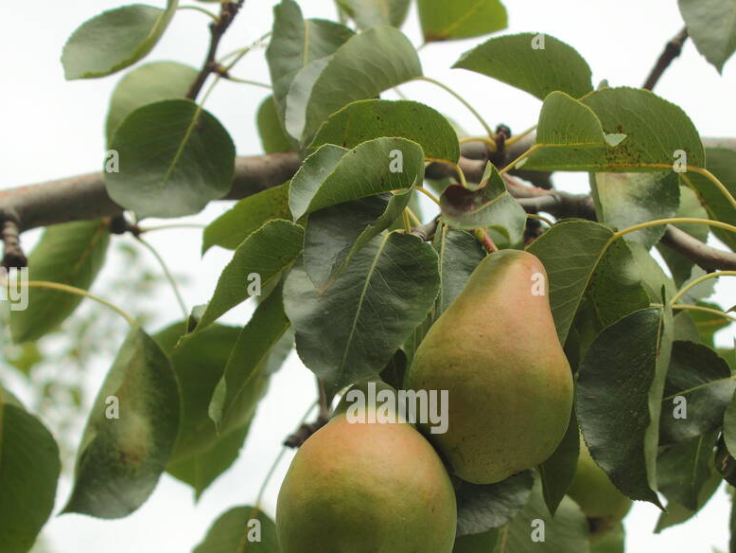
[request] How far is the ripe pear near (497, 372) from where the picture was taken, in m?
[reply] around 0.545 meters
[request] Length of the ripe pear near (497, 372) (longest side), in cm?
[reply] around 7.8 centimeters
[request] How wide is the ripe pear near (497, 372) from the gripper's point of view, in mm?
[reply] around 54 millimeters
